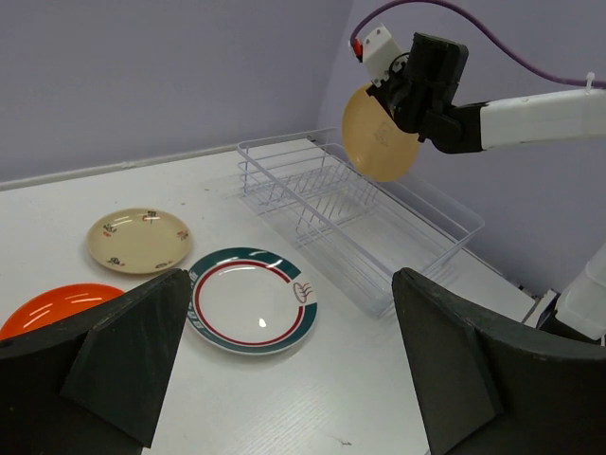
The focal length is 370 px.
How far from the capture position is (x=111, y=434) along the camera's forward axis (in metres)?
0.09

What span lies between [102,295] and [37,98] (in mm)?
354

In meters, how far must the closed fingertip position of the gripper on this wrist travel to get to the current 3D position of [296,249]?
0.52

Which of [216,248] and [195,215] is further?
[195,215]

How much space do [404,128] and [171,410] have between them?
46.3cm

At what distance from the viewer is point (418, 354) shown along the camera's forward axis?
11.9cm

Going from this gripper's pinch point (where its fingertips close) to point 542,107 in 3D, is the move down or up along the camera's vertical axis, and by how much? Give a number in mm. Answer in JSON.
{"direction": "up", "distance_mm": 157}

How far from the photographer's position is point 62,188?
0.64 metres

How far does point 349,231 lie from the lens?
760mm

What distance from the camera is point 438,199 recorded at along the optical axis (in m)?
0.89

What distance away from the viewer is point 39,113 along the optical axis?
60.1 cm

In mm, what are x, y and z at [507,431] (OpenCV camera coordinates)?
(38, 37, 69)

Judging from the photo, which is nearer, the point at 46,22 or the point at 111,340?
the point at 111,340

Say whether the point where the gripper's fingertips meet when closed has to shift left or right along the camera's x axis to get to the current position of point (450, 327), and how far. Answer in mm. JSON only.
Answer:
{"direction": "right", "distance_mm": 42}

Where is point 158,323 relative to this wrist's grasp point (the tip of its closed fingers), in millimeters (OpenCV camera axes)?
(-42, 13, -30)

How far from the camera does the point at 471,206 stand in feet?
2.76

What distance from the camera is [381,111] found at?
2.438 feet

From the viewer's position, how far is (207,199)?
719 mm

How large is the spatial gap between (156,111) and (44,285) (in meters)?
0.41

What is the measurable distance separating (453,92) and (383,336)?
0.36m

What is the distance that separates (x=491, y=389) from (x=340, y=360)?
46.7cm

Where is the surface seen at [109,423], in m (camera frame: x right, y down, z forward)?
(-0.048, 0.047, 0.090)

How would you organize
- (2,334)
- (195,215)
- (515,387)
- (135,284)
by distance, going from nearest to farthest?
(515,387) → (2,334) → (135,284) → (195,215)

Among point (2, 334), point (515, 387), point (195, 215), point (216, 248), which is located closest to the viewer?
point (515, 387)

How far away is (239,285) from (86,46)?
0.45m

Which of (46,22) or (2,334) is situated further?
(46,22)

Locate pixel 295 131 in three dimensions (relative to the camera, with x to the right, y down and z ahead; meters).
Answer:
(-0.028, -0.292, 1.064)
